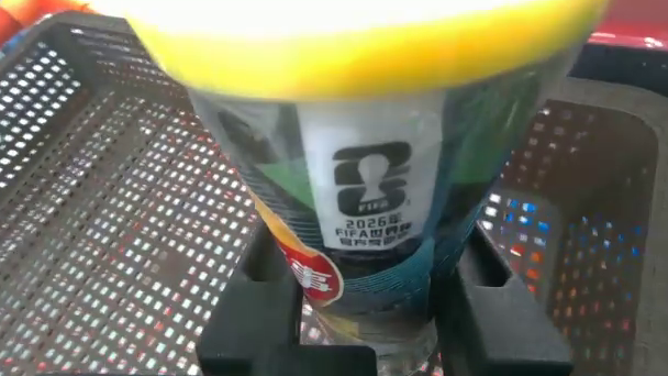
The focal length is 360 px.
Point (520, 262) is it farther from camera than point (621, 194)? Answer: yes
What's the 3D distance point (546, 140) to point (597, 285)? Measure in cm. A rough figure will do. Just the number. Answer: 8
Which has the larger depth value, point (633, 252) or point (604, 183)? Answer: point (604, 183)
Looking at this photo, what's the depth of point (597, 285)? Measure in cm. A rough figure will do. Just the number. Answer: 18
